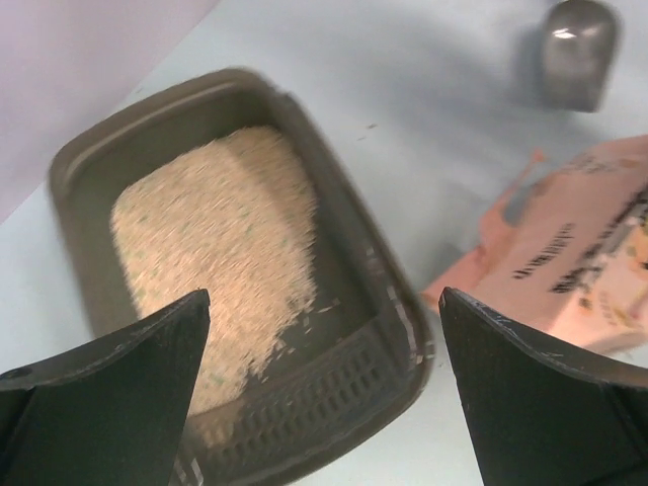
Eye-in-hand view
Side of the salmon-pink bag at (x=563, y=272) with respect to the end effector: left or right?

right

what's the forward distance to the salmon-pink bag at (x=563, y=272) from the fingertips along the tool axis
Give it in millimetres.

roughly 77 millimetres

